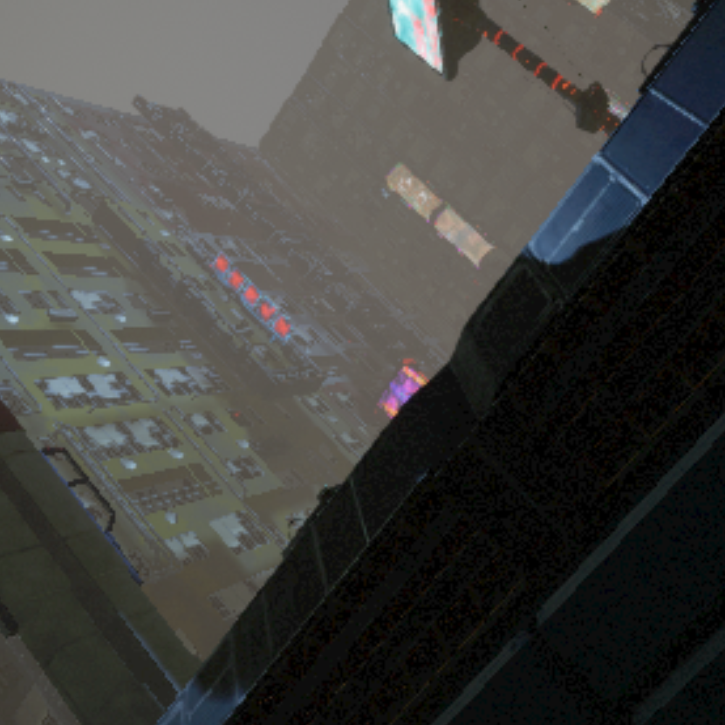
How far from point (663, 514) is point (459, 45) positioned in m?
16.4

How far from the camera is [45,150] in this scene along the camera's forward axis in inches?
2174

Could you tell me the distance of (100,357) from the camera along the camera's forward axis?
4048cm

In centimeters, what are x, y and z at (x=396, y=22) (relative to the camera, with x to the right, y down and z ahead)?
(90, -807, 1976)

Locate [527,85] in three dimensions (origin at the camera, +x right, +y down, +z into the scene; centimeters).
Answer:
(1376, -2278, 6707)

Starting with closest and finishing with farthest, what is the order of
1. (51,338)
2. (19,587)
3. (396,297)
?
(19,587)
(51,338)
(396,297)

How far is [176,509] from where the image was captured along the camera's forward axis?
1387 inches

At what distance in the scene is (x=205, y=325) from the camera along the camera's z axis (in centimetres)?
4595

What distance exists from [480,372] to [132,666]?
1006cm

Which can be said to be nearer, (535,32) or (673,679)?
(673,679)

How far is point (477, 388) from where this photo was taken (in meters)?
7.11

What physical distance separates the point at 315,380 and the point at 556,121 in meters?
33.9

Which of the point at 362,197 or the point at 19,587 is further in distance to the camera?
the point at 362,197

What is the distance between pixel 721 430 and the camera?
526 centimetres

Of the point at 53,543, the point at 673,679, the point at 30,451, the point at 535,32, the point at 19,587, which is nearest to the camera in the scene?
the point at 673,679

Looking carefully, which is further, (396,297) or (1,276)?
(396,297)

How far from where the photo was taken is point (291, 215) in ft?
210

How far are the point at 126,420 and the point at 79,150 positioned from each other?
26167 millimetres

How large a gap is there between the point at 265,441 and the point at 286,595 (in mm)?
34548

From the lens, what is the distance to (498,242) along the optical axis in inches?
2628

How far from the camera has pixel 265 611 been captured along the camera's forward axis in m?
8.51

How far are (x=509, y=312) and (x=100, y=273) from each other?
42.8 m

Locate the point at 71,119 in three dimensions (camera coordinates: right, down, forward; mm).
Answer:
(-19453, -16750, 60218)
